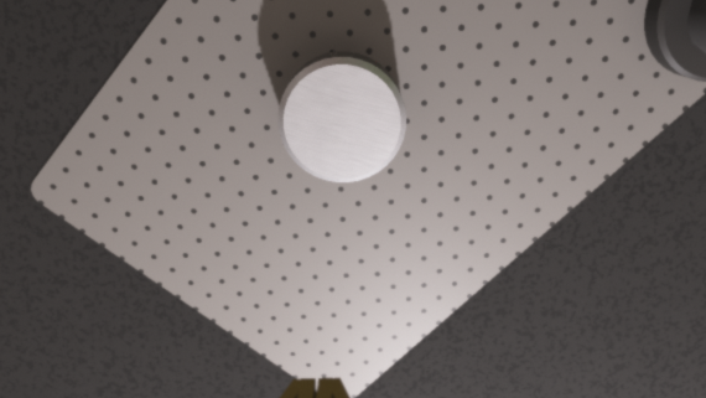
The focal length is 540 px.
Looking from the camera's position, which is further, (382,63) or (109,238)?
(109,238)

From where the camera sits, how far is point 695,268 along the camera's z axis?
17.22 inches

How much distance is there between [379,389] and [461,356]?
80mm

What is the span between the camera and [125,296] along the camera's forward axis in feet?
1.466

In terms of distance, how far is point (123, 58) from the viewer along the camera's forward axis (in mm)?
372

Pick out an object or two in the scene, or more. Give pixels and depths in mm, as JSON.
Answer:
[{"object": "can", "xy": [342, 117], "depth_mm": 351}]

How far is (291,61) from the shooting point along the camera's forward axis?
0.371 metres

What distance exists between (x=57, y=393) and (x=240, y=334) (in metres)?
0.179

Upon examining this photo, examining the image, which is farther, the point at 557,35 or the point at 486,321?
the point at 486,321

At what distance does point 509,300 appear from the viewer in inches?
17.69

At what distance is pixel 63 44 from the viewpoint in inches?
14.48

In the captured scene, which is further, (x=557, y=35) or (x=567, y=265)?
(x=567, y=265)

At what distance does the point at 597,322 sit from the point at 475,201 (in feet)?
0.532

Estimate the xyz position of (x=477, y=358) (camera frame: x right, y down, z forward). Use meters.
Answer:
(0.110, 0.140, 0.473)

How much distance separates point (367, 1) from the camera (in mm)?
356

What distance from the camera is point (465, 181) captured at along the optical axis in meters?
0.406

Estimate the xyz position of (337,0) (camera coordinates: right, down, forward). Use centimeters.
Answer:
(-1.0, -13.1, 35.6)

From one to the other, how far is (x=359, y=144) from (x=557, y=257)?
0.644 ft
